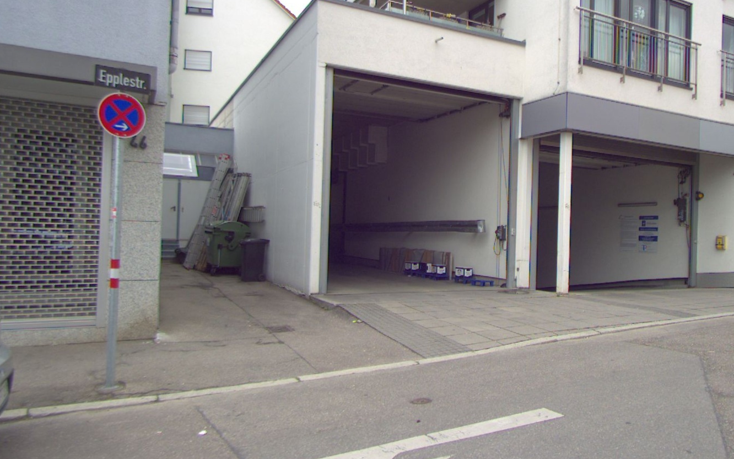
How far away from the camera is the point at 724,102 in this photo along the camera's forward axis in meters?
14.0

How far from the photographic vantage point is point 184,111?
29.0 metres

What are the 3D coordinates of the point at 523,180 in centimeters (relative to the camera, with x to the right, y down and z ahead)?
(389, -117, 1320)

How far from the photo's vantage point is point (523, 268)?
1321 centimetres

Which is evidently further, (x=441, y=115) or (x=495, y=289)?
(x=441, y=115)

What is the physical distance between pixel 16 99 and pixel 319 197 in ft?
18.1

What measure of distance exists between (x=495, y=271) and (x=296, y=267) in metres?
5.31

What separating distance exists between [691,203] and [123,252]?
15.6 metres

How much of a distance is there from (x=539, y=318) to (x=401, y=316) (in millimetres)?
2177

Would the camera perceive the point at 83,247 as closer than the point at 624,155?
Yes

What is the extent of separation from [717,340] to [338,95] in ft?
35.6

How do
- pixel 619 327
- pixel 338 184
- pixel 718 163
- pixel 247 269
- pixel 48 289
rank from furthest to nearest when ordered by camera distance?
pixel 338 184 > pixel 718 163 > pixel 247 269 > pixel 619 327 > pixel 48 289

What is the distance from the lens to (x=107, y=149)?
7.10 m

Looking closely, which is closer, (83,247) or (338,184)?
(83,247)

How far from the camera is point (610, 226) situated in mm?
18782

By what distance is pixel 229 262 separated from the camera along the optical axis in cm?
1529

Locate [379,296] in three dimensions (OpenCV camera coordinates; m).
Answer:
(0.25, 1.22, 10.32)

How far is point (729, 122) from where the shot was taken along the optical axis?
1397 cm

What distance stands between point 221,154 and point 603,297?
1182 centimetres

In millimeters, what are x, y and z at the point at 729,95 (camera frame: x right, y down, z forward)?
(10141, -3615, 14302)

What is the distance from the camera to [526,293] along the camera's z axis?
11262mm

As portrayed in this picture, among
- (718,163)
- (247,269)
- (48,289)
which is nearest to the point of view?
(48,289)

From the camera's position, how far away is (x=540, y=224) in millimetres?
22164
